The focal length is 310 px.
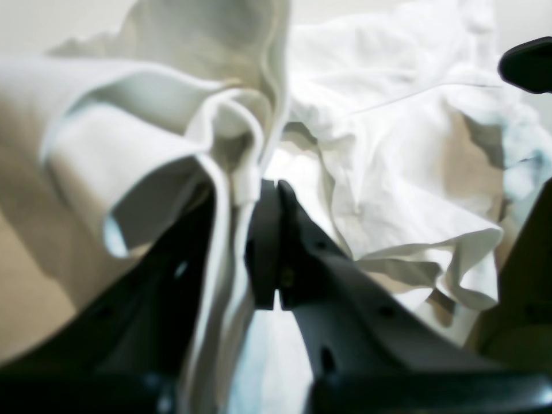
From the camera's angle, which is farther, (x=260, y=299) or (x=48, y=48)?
(x=48, y=48)

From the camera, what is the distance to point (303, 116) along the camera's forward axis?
22.9 cm

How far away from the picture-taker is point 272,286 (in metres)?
0.099

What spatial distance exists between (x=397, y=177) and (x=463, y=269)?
3.57 inches

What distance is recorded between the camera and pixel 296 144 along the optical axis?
0.781ft

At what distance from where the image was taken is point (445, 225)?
23.4 cm

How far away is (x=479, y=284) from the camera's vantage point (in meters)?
0.258

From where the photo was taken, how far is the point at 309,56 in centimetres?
24.6

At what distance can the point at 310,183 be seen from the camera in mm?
237

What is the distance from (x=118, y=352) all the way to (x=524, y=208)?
0.427 metres

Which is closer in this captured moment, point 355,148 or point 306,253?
point 306,253

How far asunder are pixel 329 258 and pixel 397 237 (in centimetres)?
15.8

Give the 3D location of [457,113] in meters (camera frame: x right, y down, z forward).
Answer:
(0.169, -0.088, 0.308)

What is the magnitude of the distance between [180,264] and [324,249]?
0.038 meters

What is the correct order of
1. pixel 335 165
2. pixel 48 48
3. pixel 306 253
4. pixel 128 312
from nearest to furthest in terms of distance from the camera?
1. pixel 128 312
2. pixel 306 253
3. pixel 48 48
4. pixel 335 165

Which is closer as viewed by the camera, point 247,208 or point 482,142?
point 247,208

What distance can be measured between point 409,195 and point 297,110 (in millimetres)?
105

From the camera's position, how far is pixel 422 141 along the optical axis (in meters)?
0.284

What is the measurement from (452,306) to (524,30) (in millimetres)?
372

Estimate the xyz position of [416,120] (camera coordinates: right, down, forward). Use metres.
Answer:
(0.121, -0.076, 0.285)

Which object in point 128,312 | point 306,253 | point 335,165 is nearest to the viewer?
point 128,312

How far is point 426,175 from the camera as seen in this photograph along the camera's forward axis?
282mm

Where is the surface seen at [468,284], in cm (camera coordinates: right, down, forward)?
(15.1, 6.1, 25.7)
